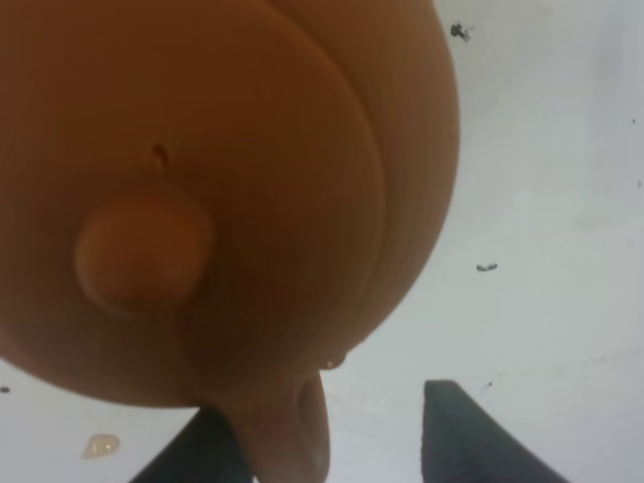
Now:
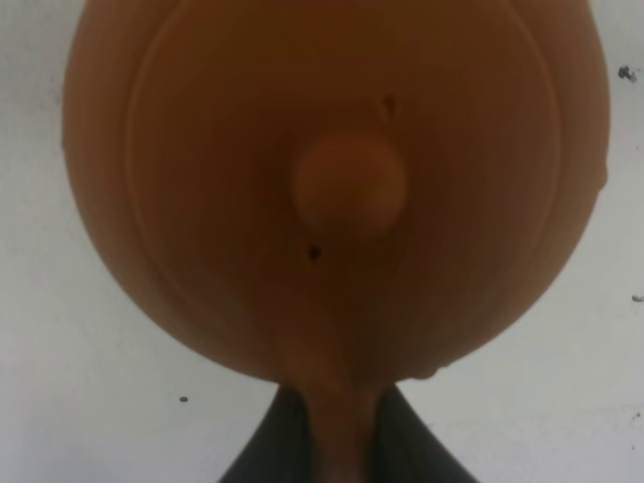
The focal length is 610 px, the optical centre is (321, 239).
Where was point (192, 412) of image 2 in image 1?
[14, 404]
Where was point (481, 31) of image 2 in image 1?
out of view
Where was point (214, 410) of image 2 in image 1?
[39, 401]
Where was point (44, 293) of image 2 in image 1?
out of view
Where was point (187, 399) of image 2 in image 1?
[6, 391]
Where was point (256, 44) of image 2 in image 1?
out of view
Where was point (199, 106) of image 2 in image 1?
out of view
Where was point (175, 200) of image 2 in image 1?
out of view
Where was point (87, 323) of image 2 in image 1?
out of view
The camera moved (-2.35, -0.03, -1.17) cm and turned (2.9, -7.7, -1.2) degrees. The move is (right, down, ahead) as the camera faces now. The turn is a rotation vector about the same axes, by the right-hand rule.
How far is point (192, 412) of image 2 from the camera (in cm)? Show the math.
In image 1: (14, 404)
Lens distortion: small
With the camera's turn undone = (14, 404) rotated by (-2.9, 7.7, 1.2) degrees = (104, 422)
Parallax in x = 104 - 192 = -88 px
Pixels from centre = 104 - 321 = -217 px
Depth = (focal length * move right - pixels from centre * move ahead) / parallax = (610 * (-2.35) - (-217) * (-1.17)) / (-88) = (-1433.5 - 253.89) / (-88) = -1687.39 / (-88) = 19.2 cm
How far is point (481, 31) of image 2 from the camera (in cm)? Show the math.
In image 1: out of view, so can't triangulate
Depth by eye ~ 12.6 cm
